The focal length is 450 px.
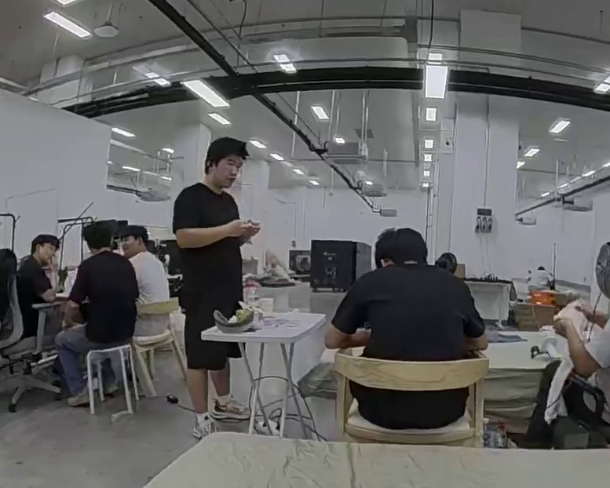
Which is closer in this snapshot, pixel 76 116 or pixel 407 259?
pixel 407 259

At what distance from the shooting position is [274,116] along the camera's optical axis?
840.4cm

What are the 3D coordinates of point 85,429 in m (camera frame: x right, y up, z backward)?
(-1.448, -1.051, -2.493)

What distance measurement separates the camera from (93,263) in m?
2.946

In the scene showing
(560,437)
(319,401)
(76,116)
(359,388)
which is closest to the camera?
(359,388)

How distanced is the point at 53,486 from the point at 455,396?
1.924 meters

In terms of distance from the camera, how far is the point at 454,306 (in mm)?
1460

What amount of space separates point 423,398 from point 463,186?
18.966ft

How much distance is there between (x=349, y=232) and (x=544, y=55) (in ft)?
15.742

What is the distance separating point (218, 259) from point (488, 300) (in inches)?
196.97

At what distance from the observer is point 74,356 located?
2891 millimetres

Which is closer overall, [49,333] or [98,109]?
[49,333]

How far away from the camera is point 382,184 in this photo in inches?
323.07

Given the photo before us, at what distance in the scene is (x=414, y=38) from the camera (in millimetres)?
6038

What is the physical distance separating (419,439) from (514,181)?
6108mm

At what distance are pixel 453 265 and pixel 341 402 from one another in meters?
4.701

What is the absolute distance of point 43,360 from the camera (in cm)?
311.1

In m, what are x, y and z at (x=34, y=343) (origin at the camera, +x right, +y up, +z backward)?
(-2.095, -0.608, -3.026)

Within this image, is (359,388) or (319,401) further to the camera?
(319,401)

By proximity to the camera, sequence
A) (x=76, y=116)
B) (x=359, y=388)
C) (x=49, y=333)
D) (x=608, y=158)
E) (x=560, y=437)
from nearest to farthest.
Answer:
(x=359, y=388) → (x=560, y=437) → (x=49, y=333) → (x=76, y=116) → (x=608, y=158)

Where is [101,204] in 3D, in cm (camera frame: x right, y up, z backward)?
(-314.1, 71.4, -662.1)

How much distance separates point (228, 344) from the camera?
2.435 metres

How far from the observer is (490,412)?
2029 millimetres
